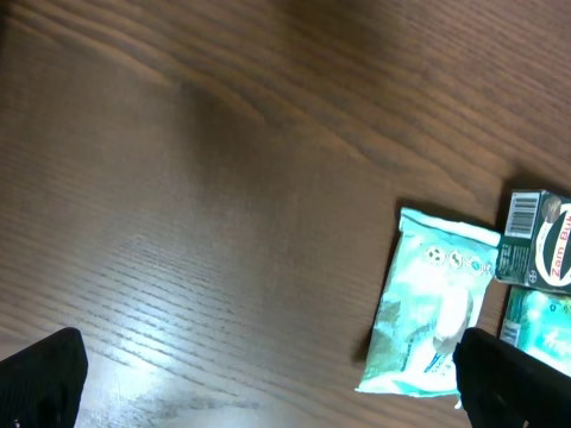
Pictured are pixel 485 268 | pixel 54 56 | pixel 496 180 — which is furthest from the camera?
pixel 496 180

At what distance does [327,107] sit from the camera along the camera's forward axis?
26.0 cm

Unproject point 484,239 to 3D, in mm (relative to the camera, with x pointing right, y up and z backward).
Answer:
(135, -17, -269)

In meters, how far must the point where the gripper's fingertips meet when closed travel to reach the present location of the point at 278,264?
0.164

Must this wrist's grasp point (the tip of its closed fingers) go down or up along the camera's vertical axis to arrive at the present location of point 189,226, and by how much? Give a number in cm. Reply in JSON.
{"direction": "up", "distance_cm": 2.6}

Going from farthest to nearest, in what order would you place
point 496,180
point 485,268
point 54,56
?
point 496,180 > point 485,268 > point 54,56

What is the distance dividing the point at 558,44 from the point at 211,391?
0.347m

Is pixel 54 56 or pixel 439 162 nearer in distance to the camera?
pixel 54 56

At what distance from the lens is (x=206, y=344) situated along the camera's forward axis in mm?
252

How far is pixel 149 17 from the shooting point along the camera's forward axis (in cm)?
23.8

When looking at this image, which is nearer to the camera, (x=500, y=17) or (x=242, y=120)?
(x=242, y=120)

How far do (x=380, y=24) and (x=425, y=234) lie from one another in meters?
0.145

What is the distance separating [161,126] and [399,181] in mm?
163

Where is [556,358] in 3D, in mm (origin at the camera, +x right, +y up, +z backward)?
(181, -97, -265)

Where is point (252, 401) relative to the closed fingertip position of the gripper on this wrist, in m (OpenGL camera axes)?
(-0.017, -0.093, -0.164)

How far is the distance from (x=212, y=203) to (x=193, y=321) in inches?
3.08

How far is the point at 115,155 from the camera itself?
0.238 meters

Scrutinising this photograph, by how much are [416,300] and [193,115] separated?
0.609 ft

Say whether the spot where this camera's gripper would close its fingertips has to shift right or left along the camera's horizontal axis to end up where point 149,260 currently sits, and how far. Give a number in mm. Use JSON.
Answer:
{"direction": "left", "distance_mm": 82}

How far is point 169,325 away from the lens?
9.75 inches

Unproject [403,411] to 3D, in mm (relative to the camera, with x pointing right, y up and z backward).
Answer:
(84, -142, -279)

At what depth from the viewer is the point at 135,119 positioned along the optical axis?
239 millimetres

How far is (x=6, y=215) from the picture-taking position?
22.8 centimetres

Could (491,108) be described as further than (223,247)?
Yes

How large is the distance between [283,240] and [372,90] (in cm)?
11.8

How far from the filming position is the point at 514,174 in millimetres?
285

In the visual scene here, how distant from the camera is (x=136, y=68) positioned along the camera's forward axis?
0.780 feet
